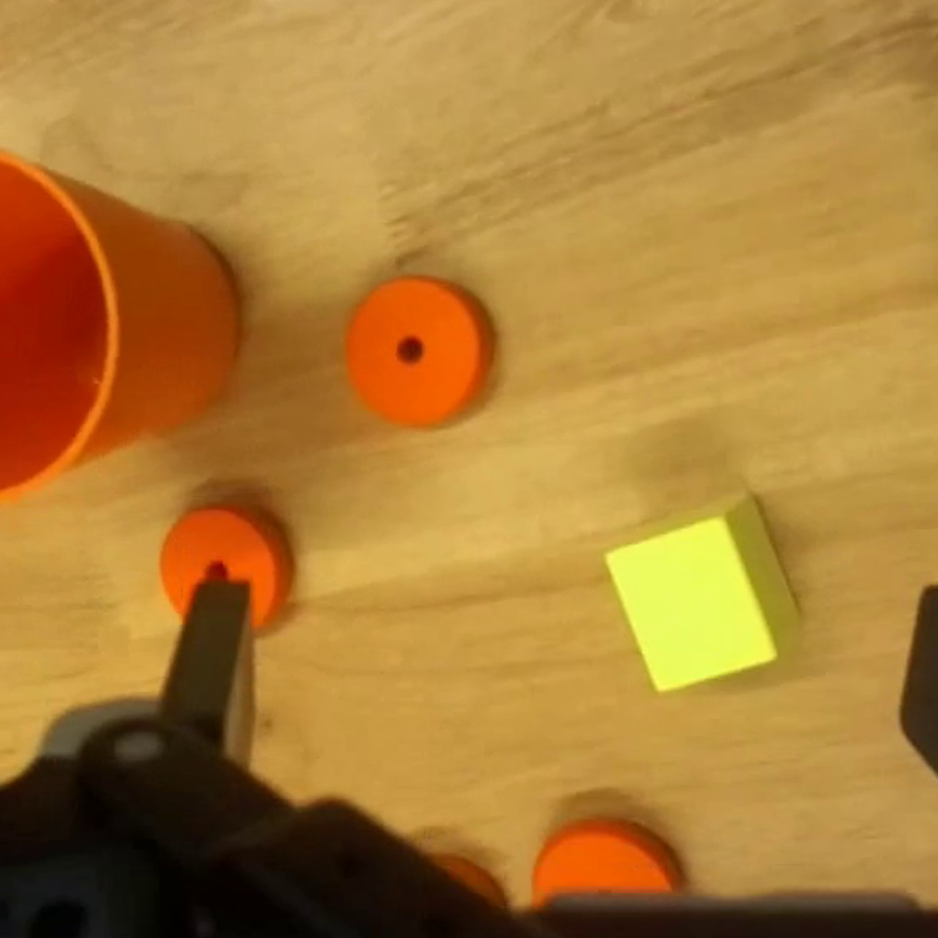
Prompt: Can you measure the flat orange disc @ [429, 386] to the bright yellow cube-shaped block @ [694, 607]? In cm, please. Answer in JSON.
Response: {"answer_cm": 8.3}

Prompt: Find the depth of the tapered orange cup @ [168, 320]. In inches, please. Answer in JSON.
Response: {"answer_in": 10.9}

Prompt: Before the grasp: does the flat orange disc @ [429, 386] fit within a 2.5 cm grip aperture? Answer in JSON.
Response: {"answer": false}

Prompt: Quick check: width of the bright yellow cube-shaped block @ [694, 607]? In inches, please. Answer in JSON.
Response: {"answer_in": 1.5}

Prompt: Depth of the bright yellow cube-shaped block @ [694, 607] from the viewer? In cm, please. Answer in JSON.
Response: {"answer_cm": 27.2}

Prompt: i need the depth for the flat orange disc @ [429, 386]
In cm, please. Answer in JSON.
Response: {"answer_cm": 30.6}

